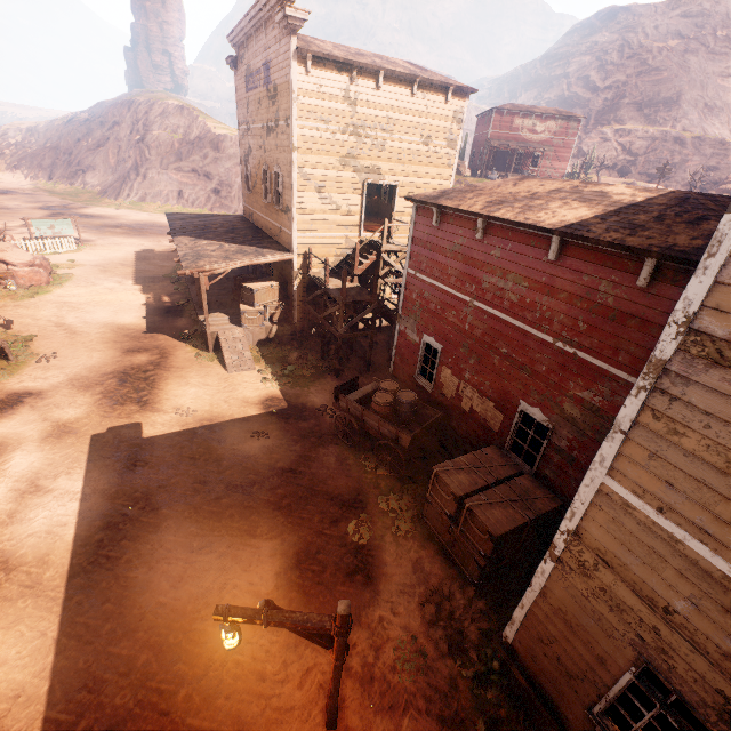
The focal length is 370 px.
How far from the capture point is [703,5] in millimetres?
61719

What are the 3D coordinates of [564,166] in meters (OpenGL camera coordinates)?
(23.52, 23.52, -43.12)

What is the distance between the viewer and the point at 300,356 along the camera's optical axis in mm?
15812

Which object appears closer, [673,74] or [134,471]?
[134,471]

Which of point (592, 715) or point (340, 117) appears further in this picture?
point (340, 117)

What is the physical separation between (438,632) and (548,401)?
17.0ft

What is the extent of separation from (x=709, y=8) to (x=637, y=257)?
96487 mm

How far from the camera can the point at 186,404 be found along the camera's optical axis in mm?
12773

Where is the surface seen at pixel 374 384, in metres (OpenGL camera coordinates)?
(0.29, -0.63, -12.19)

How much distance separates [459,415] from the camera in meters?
10.8

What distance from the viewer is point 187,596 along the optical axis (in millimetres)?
7383

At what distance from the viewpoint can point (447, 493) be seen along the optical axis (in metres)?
8.44

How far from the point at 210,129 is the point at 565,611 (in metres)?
65.9

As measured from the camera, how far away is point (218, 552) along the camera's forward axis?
8266 millimetres

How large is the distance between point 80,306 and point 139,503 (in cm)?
1513

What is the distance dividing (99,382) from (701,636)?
16.6 meters

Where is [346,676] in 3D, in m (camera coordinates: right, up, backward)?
(-0.33, -5.52, -6.48)

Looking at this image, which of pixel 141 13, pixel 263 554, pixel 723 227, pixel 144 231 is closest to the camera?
pixel 723 227

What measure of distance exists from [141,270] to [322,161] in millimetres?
17632

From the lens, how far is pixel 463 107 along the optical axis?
16328 mm

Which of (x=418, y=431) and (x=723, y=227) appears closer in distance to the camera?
(x=723, y=227)

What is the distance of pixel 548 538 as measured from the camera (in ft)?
28.9

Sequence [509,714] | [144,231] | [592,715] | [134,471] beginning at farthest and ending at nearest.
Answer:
[144,231], [134,471], [509,714], [592,715]
